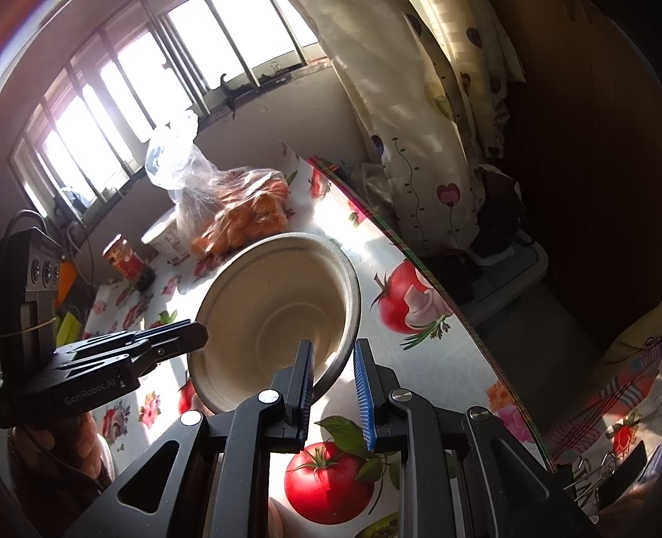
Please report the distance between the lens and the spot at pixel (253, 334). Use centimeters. Roughly 19.0 cm from the viewpoint.
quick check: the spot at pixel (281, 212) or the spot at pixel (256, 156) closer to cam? The spot at pixel (281, 212), by the look of it.
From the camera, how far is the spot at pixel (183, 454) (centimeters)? 4.8 cm, roughly.
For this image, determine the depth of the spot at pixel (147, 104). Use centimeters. It's roughly 45.1 cm from the lens.
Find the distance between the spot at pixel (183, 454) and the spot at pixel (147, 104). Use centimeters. Around 84.3 cm.
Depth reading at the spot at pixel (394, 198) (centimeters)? It's roughly 43.7 cm from the lens.
